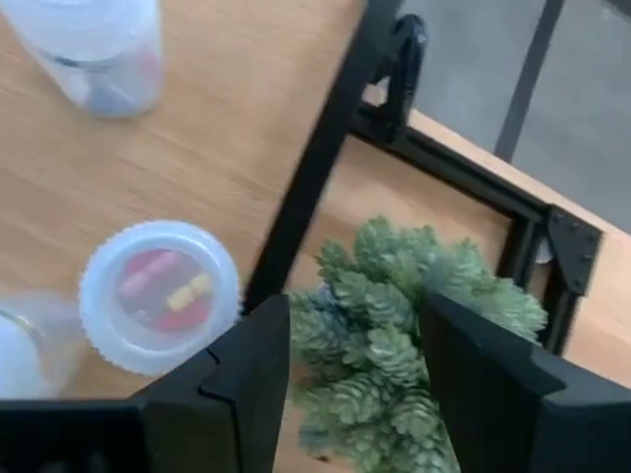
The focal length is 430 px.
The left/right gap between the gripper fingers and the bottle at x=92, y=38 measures 2.4 inches to the left.
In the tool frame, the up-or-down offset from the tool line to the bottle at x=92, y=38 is 2.5 inches up.
